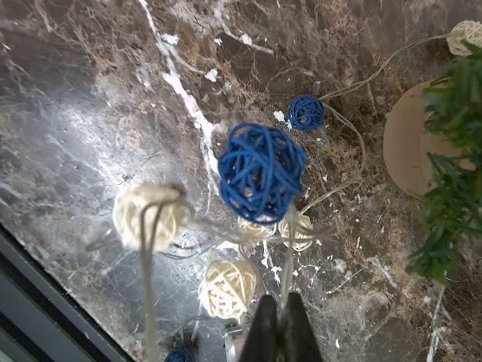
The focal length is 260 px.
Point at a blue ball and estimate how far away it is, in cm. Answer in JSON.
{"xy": [305, 108], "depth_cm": 22.5}
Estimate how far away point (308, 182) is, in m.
0.236
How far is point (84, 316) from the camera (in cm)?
21.4
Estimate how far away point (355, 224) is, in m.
0.251
